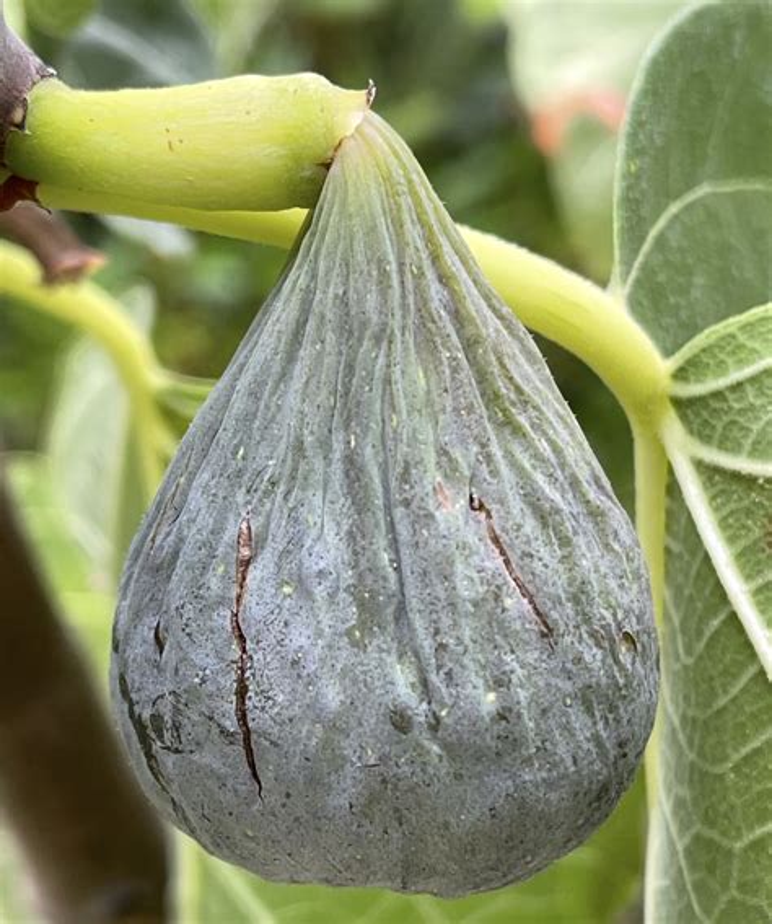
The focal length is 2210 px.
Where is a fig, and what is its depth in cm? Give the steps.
Pixel: (385, 576)
Edges: (372, 113), (391, 888)
Size in the image = √((391 - 372)² + (888 - 113)²) = 775 px
True size ≈ 6.0 cm
Distance from the camera = focal length · true size / size in the image = 2210 · 6.0 / 775 = 17.1 cm
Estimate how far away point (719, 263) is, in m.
0.222
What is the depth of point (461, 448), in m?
0.170
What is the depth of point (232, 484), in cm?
17.2
